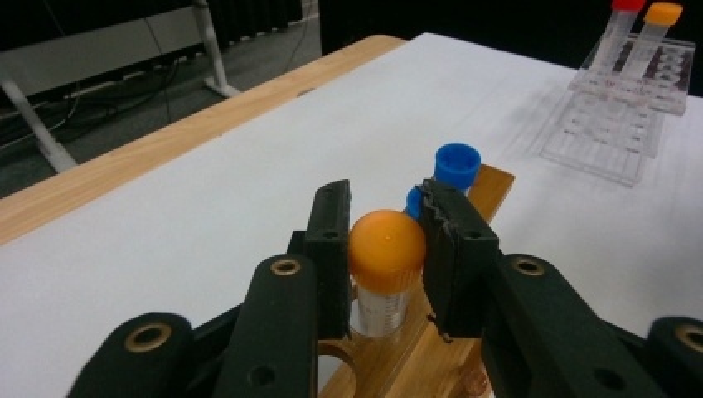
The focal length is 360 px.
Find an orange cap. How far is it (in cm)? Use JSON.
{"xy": [387, 236], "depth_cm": 8.3}
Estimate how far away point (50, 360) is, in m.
0.201
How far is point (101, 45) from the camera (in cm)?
138.6
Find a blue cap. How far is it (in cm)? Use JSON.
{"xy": [458, 158], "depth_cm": 13.7}
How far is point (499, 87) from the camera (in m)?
0.446
